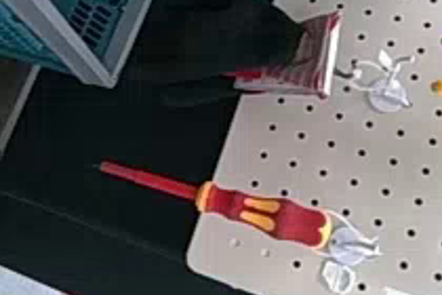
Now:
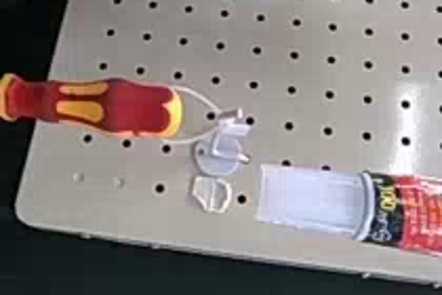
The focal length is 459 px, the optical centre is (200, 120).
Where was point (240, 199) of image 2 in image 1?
[361, 286]
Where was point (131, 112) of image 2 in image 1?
[294, 229]
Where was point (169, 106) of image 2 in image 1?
[322, 230]
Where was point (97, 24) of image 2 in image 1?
[262, 119]
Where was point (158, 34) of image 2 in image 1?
[311, 135]
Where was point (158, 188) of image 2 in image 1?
[296, 264]
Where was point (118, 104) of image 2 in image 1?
[286, 221]
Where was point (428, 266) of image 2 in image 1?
out of view
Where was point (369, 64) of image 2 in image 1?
out of view
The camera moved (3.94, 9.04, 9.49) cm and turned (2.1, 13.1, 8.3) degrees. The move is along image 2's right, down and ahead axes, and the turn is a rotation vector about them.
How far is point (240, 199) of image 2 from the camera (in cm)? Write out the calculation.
Same point in image 1: (361, 286)
Lens distortion: small
Corrected for the turn = (361, 286) rotated by (-2.1, -13.1, -8.3) degrees = (274, 279)
Disparity in y = 279 - 199 = 80 px
Pixels from centre = 279 - 120 = 159 px
Depth = (focal length * move down - pixels from centre * move ahead) / disparity = (459 * 9.04 - 159 * 9.49) / 80 = (4149.36 - 1508.91) / 80 = 2640.45 / 80 = 33.0 cm
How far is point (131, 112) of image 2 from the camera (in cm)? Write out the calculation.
Same point in image 1: (294, 229)
Lens distortion: small
Corrected for the turn = (294, 229) rotated by (-2.1, -13.1, -8.3) degrees = (204, 237)
Disparity in y = 237 - 112 = 125 px
Pixels from centre = 237 - 120 = 117 px
Depth = (focal length * move down - pixels from centre * move ahead) / disparity = (459 * 9.04 - 117 * 9.49) / 125 = (4149.36 - 1110.33) / 125 = 3039.03 / 125 = 24.3 cm
